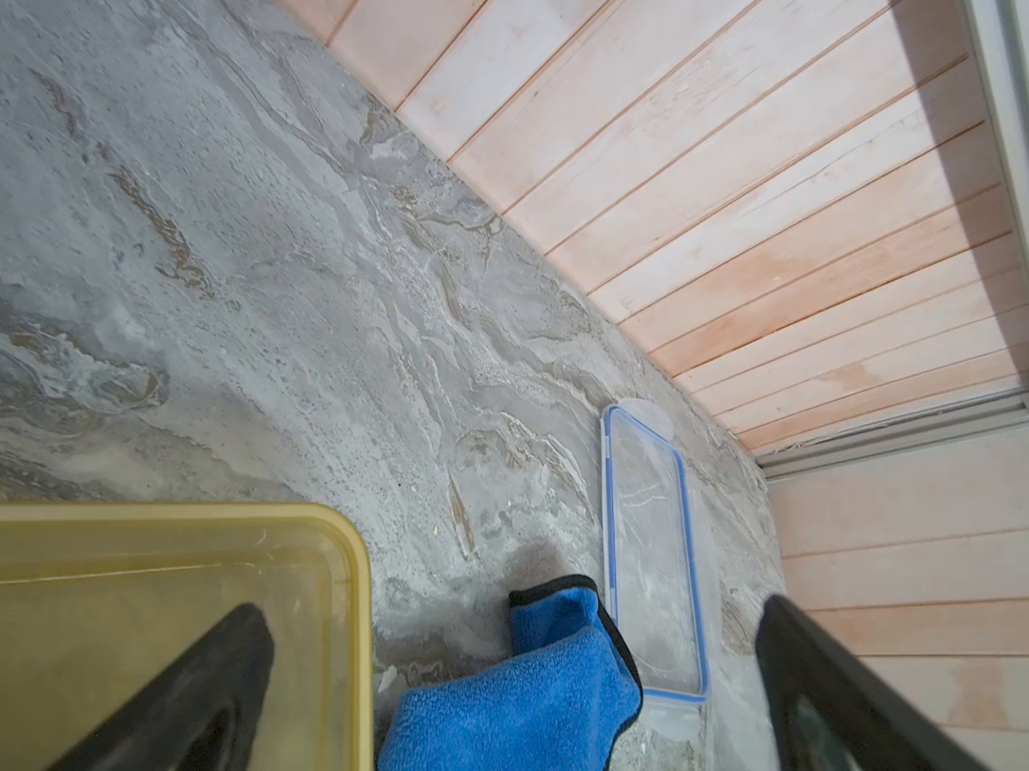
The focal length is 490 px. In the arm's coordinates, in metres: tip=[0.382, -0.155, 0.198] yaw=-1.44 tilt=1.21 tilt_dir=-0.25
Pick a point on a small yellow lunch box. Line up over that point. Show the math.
Small yellow lunch box: pixel (92, 615)
Where the gripper would land: (202, 659)
Error right in the picture ≈ -0.042 m
Error up in the picture ≈ 0.012 m
Picture right, in the arm's axes = (cos(yaw), sin(yaw)) = (cos(-1.44), sin(-1.44)) = (0.130, -0.991)
Picture up, in the arm's axes = (-sin(yaw), cos(yaw)) = (0.991, 0.130)
Move = error right × picture right + error up × picture up = -0.042 × (0.130, -0.991) + 0.012 × (0.991, 0.130) = (0.006, 0.043) m
Goal = tip + move = (0.382, -0.155) + (0.006, 0.043) = (0.388, -0.112) m
Distance to move = √(0.006² + 0.043²) = 0.043 m
Lined up before moving (within 0.02 m)? 0.043 ≥ 0.02, so no
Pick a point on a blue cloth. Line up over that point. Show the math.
Blue cloth: pixel (508, 708)
Where the gripper would land: (202, 659)
Error right in the picture ≈ 0.132 m
Error up in the picture ≈ -0.017 m
Picture right, in the arm's axes = (cos(yaw), sin(yaw)) = (cos(-1.44), sin(-1.44)) = (0.130, -0.991)
Picture up, in the arm's axes = (-sin(yaw), cos(yaw)) = (0.991, 0.130)
Move = error right × picture right + error up × picture up = 0.132 × (0.130, -0.991) + (-0.017) × (0.991, 0.130) = (0.000, -0.133) m
Goal = tip + move = (0.382, -0.155) + (0.000, -0.133) = (0.382, -0.288) m
Distance to move = √(0.000² + (-0.133)²) = 0.133 m
Lined up before moving (within 0.02 m)? 0.133 ≥ 0.02, so no
